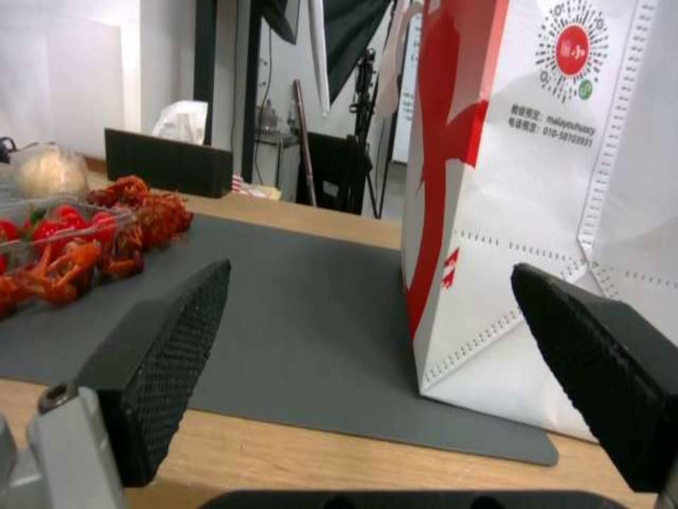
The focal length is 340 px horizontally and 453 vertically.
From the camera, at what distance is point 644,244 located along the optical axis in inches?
8.14

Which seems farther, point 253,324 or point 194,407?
point 253,324

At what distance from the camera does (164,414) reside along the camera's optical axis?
8.2cm

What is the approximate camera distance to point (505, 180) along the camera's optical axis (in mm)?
211

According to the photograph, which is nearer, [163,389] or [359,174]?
[163,389]

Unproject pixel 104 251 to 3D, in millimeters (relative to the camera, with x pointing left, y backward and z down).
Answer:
(224, -327, -4)

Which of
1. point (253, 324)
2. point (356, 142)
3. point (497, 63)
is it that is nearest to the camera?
point (497, 63)

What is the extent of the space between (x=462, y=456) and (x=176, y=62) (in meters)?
0.969

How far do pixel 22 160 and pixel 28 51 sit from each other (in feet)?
1.465

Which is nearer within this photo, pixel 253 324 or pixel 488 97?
pixel 488 97

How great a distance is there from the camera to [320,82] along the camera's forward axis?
1.234 metres

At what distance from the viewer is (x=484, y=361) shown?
0.757 ft

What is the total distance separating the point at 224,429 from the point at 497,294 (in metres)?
0.179

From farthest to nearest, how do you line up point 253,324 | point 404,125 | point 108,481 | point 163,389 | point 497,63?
point 404,125
point 253,324
point 497,63
point 163,389
point 108,481

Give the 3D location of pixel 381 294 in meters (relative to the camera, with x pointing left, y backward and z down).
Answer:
(-0.048, -0.404, 0.033)

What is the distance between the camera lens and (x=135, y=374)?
72 millimetres

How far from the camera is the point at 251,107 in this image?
134.5cm

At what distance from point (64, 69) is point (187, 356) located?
892 mm

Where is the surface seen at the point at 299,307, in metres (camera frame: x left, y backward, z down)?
(0.040, -0.345, 0.038)

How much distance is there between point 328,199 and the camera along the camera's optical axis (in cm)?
282.6

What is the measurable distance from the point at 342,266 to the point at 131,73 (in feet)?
2.023

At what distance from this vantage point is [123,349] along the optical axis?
7.7 centimetres

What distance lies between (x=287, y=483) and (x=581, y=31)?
9.70 inches
